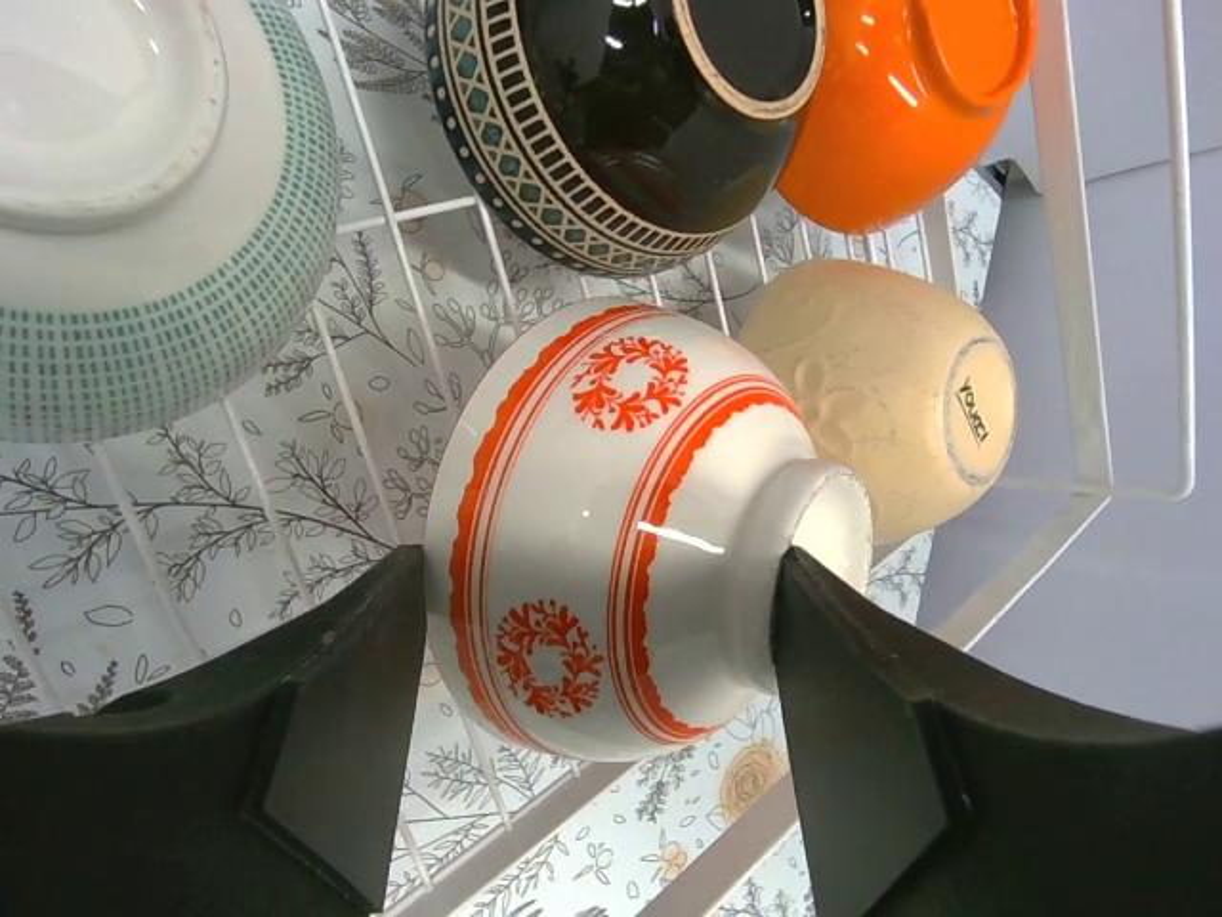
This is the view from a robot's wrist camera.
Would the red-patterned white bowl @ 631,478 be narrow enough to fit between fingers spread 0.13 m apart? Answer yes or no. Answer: Yes.
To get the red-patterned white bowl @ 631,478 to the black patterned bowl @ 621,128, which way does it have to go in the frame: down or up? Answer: up
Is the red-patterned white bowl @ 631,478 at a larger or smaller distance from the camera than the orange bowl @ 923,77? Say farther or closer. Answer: closer
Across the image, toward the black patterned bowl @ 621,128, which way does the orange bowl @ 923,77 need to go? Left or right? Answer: left
